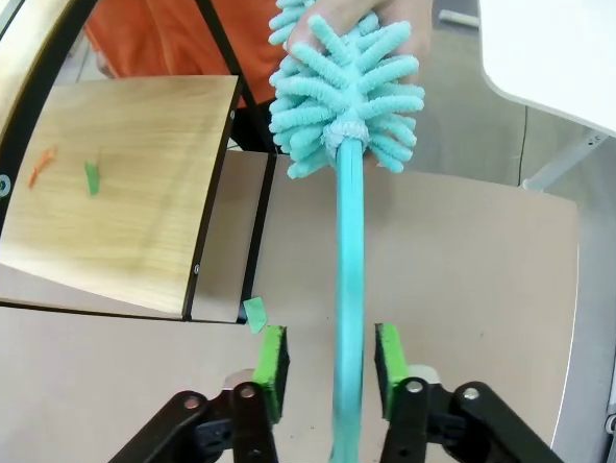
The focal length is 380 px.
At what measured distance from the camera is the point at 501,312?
14.61 inches

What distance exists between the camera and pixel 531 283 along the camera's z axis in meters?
0.372

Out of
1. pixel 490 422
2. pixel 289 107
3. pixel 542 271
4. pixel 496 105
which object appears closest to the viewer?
pixel 490 422

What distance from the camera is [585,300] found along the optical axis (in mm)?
1084

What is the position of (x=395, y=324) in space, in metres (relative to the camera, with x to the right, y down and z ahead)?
(0.094, 0.100, 0.392)

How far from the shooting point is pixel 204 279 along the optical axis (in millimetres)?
446

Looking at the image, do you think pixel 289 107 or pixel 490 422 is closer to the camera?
pixel 490 422

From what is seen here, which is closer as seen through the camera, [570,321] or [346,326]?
[346,326]

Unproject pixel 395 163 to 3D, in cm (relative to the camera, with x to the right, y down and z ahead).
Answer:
(4.0, -3.1, 16.9)

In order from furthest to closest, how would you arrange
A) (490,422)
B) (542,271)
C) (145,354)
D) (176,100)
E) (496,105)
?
(496,105)
(145,354)
(542,271)
(176,100)
(490,422)

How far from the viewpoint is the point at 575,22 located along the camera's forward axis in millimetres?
433

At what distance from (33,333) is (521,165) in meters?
1.475

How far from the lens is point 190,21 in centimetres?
39.6

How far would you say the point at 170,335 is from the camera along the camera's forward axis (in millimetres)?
438

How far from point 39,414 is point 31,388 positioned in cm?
4.5

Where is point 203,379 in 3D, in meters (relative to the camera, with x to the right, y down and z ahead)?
(-0.123, 0.175, 0.418)

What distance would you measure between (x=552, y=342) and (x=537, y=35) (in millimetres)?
428

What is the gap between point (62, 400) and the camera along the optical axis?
0.447m

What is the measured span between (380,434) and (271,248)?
9.62 inches

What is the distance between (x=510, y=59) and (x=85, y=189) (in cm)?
54.0

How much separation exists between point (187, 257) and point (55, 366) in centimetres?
38.9

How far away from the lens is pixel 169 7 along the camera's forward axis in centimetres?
37.4

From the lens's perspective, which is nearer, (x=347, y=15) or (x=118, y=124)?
(x=347, y=15)
